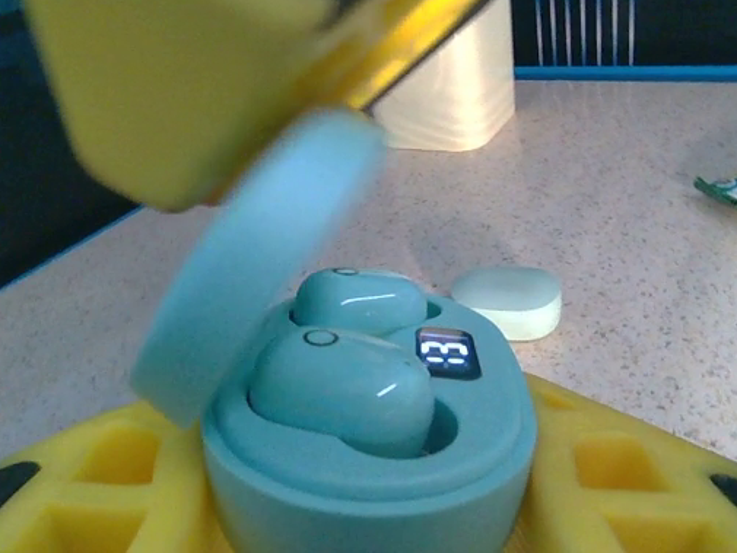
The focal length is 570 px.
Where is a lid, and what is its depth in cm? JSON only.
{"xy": [294, 199], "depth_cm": 5.0}
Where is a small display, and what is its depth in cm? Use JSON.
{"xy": [445, 349], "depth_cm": 7.6}
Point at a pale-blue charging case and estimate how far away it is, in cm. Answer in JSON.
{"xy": [296, 490], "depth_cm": 5.2}
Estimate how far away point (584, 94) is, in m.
0.60
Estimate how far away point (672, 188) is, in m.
0.41
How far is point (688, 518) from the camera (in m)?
0.05
